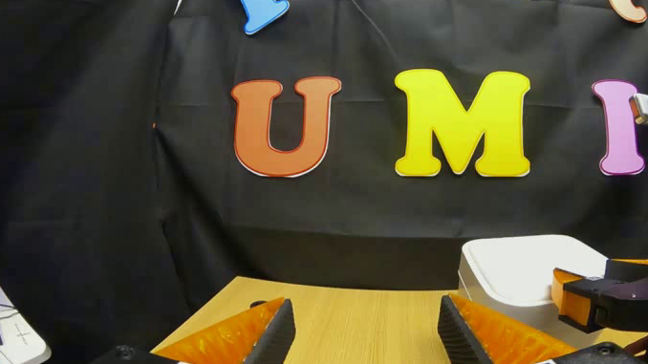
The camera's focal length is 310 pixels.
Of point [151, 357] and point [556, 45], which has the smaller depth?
point [151, 357]

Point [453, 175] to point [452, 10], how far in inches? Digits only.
19.3

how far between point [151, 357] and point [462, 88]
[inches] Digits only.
30.3

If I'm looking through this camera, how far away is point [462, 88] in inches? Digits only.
25.7

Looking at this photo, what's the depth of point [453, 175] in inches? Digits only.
26.5

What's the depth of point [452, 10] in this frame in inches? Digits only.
24.4

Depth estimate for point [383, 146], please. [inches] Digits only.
28.1

